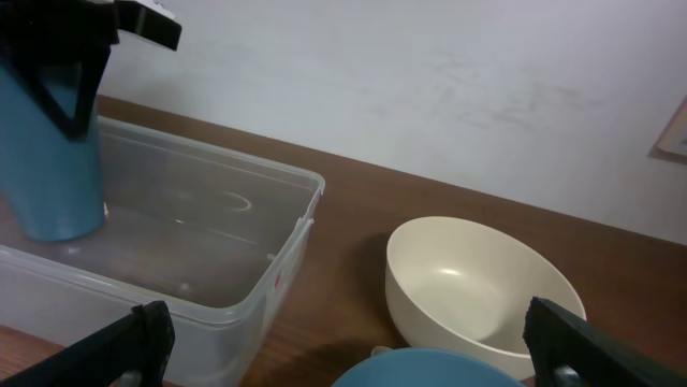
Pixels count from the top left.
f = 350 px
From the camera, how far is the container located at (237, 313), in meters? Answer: About 0.184 meters
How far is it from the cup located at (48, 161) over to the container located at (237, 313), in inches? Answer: About 9.1 inches
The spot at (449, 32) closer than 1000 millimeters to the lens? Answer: Yes
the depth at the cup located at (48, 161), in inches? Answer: About 11.3 inches
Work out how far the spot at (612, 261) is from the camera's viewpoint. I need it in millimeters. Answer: About 489 millimeters
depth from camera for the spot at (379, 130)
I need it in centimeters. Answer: About 60.5 centimeters
